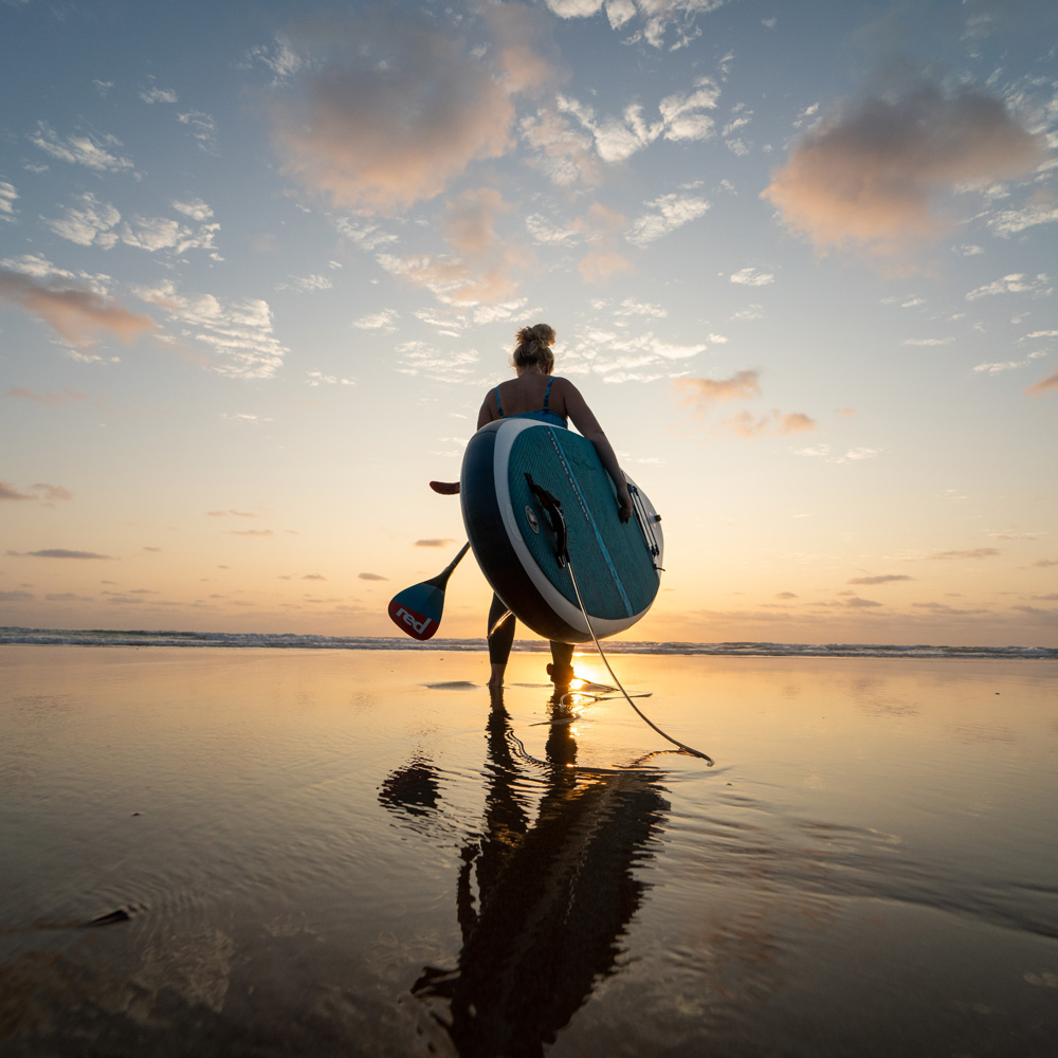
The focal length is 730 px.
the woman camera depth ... 3.3 m
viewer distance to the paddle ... 3.7 m
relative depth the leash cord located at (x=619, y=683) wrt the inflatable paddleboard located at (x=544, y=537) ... -0.5 m
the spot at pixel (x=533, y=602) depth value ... 2.5 m
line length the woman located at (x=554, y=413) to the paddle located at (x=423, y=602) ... 1.2 m
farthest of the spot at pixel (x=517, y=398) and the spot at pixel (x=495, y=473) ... The spot at pixel (x=517, y=398)
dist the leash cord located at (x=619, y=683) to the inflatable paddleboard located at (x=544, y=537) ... 0.7 m
